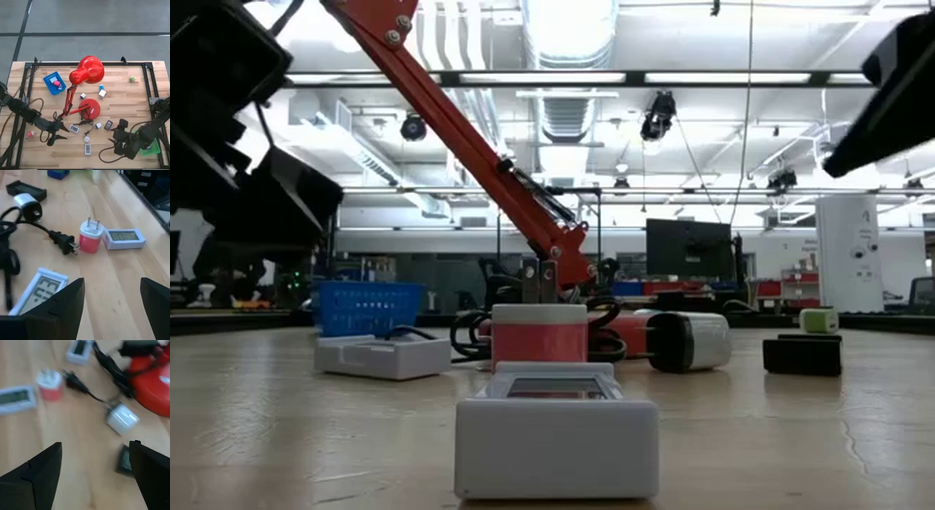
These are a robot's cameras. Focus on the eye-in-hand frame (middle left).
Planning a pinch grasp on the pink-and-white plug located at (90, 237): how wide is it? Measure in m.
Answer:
0.029 m
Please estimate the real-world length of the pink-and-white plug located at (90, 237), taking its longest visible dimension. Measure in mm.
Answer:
43 mm
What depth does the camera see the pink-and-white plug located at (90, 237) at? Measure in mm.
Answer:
197 mm
